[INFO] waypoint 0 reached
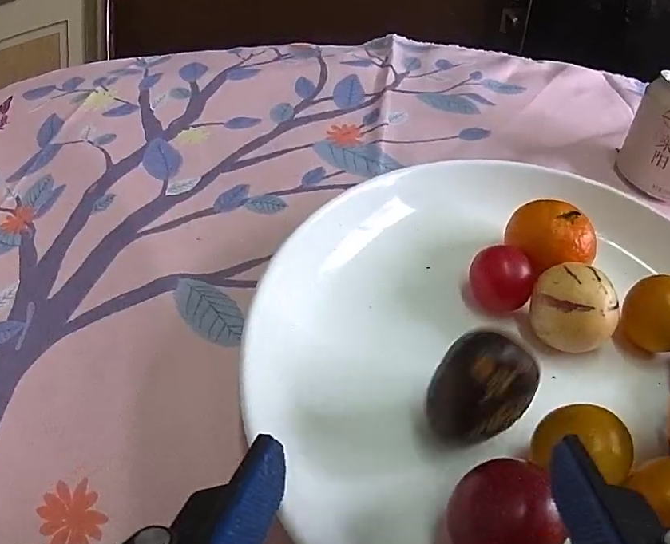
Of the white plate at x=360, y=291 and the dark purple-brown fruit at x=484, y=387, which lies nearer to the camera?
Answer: dark purple-brown fruit
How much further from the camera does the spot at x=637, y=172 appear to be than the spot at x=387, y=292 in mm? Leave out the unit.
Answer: 87
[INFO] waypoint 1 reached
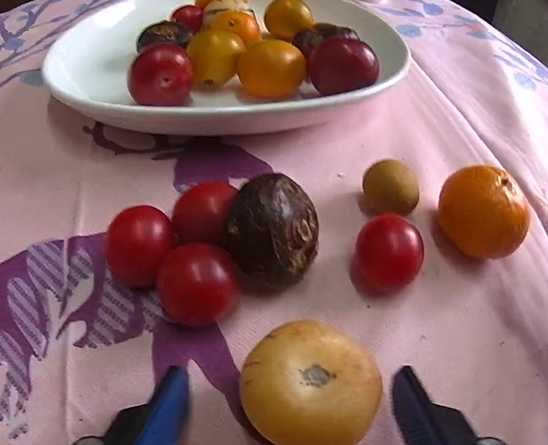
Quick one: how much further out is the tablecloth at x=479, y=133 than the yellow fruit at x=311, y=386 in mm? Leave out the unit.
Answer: 142
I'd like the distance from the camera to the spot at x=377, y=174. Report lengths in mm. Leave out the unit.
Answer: 170
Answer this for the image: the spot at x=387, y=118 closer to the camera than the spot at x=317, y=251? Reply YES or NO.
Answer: NO
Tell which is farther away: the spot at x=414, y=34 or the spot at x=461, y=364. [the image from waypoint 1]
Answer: spot at x=414, y=34
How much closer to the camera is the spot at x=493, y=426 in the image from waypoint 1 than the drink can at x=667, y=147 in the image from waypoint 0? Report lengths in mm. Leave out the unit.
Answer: 167
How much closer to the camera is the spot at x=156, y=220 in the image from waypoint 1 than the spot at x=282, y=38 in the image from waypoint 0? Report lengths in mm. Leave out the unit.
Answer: 818
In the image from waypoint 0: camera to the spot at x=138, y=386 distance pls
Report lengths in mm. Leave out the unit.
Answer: 191
